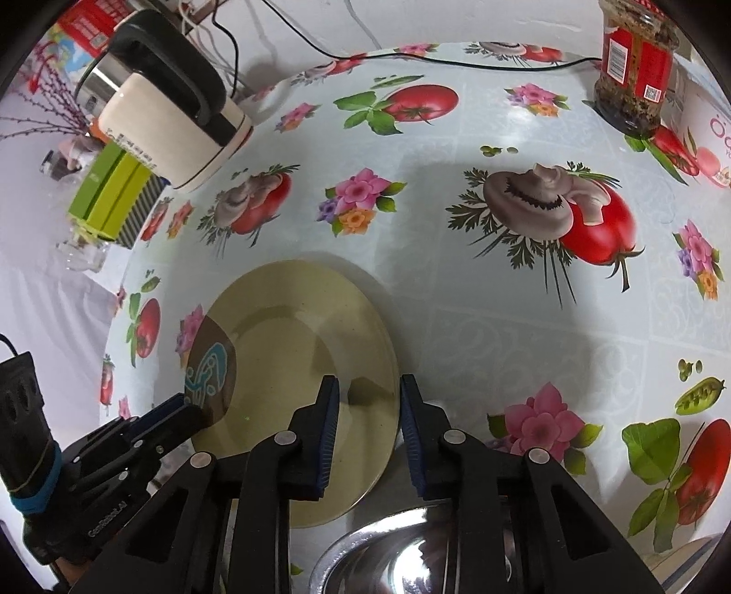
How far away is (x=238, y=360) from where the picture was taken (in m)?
0.162

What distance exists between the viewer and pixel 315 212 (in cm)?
18.5

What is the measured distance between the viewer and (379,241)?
0.520ft

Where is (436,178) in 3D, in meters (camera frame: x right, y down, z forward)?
(0.045, -0.083, 0.158)

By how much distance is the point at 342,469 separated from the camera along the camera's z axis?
11.6 cm

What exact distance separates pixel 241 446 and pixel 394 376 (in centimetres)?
10.5

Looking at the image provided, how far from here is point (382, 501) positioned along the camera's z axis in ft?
0.380

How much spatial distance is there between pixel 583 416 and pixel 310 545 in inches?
6.30

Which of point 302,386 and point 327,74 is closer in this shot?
point 302,386

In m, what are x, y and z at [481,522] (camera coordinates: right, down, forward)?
(0.024, 0.045, 0.043)

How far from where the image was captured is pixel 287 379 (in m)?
0.148

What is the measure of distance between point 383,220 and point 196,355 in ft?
0.494

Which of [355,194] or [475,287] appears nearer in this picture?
[475,287]

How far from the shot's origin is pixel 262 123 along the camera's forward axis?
0.278m

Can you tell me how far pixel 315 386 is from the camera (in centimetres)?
14.0

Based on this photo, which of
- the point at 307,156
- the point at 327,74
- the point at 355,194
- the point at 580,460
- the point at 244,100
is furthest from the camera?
the point at 244,100

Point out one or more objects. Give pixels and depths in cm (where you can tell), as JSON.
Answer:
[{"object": "plate", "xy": [297, 347], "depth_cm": 15.0}, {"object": "steel bowl", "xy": [411, 553]}]

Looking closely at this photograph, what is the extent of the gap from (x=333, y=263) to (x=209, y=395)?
0.117m
